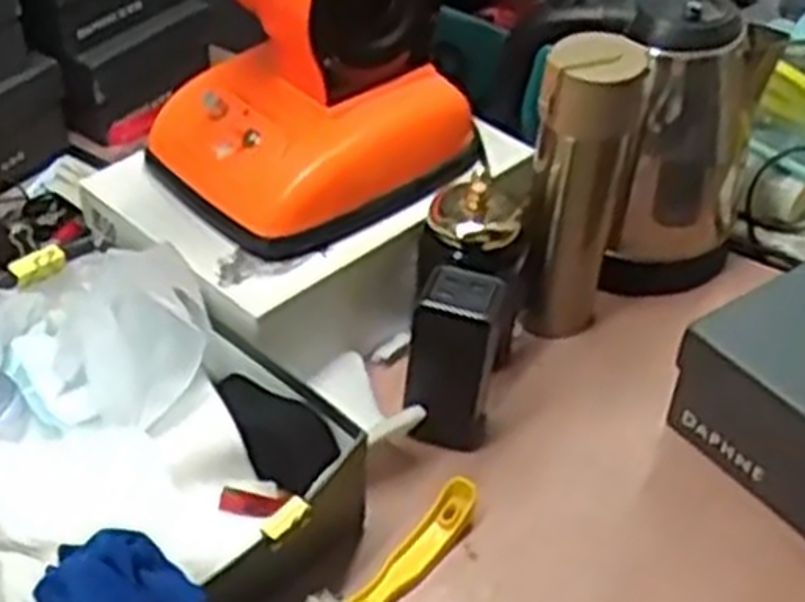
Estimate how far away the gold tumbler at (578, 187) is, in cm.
86.3
